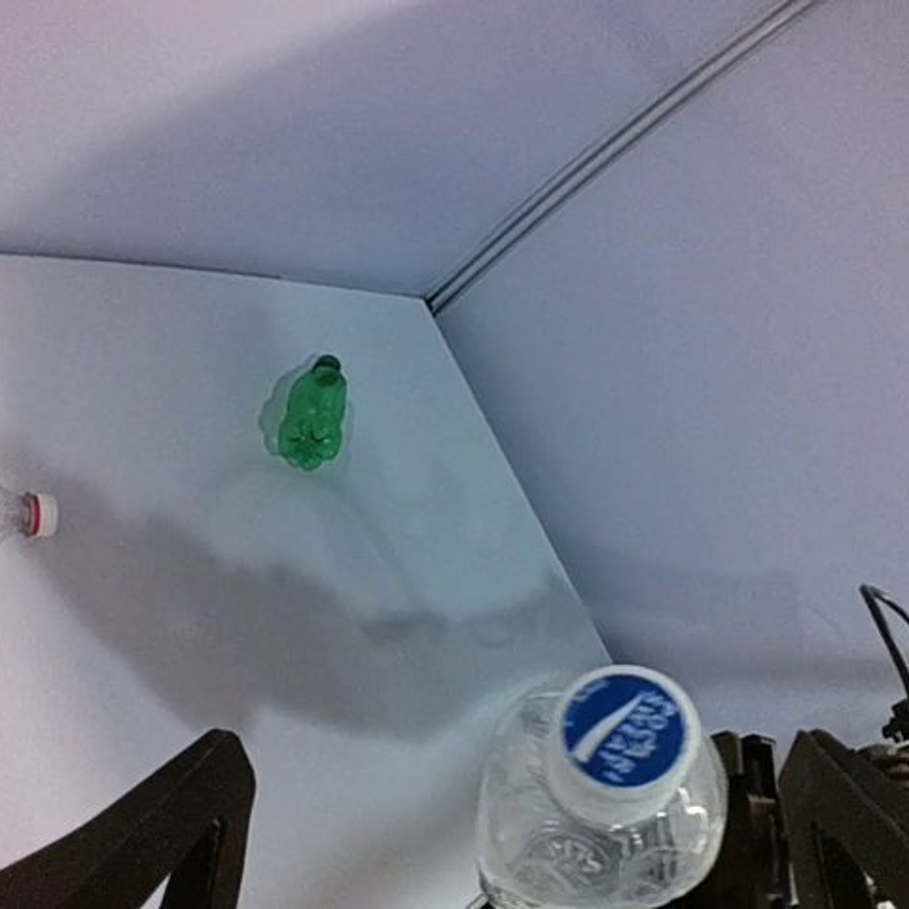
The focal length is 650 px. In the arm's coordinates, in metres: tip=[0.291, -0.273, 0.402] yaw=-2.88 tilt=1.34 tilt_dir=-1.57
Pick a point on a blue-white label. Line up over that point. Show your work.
Blue-white label: pixel (622, 730)
Going straight down, the gripper lands at: (40, 827)
Offset right in the image ≈ 0.029 m
Offset up in the image ≈ 0.015 m
Image right, in the arm's axes = (cos(yaw), sin(yaw)) = (cos(-2.88), sin(-2.88)) = (-0.966, -0.259)
Image up, in the arm's axes = (-sin(yaw), cos(yaw)) = (0.259, -0.966)
Move = offset right × image right + offset up × image up = 0.029 × (-0.966, -0.259) + 0.015 × (0.259, -0.966) = (-0.024, -0.022) m
Target = tip + move = (0.291, -0.273) + (-0.024, -0.022) = (0.267, -0.295) m
Length of the move = √((-0.024)² + (-0.022)²) = 0.033 m
Lined up to begin with (within 0.02 m)? 0.033 ≥ 0.02, so no
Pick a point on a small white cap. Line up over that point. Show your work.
Small white cap: pixel (46, 510)
Going straight down, the gripper lands at: (40, 827)
Offset right in the image ≈ -0.076 m
Offset up in the image ≈ 0.202 m
Image right, in the arm's axes = (cos(yaw), sin(yaw)) = (cos(-2.88), sin(-2.88)) = (-0.966, -0.259)
Image up, in the arm's axes = (-sin(yaw), cos(yaw)) = (0.259, -0.966)
Move = offset right × image right + offset up × image up = -0.076 × (-0.966, -0.259) + 0.202 × (0.259, -0.966) = (0.126, -0.175) m
Target = tip + move = (0.291, -0.273) + (0.126, -0.175) = (0.417, -0.448) m
Length of the move = √(0.126² + (-0.175)²) = 0.216 m
Lined up to begin with (within 0.02 m)? 0.216 ≥ 0.02, so no
